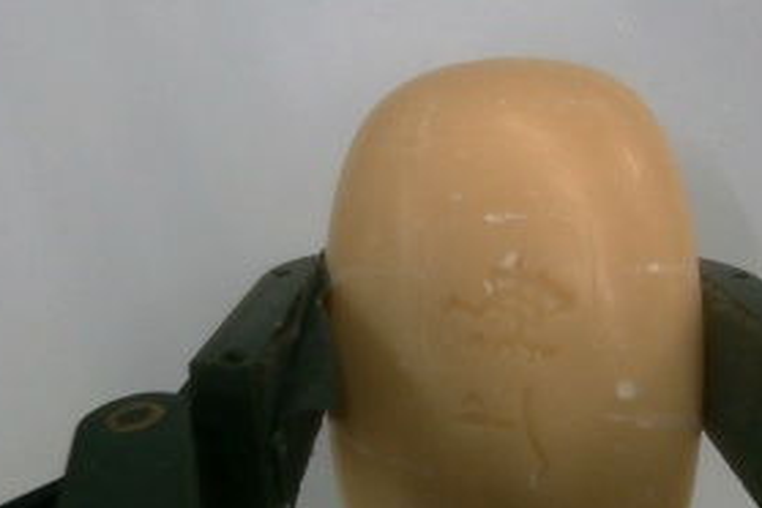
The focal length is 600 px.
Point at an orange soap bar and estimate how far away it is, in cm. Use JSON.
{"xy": [512, 244], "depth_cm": 7.0}
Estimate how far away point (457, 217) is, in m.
0.07
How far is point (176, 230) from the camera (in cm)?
15.1
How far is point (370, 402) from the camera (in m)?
0.08
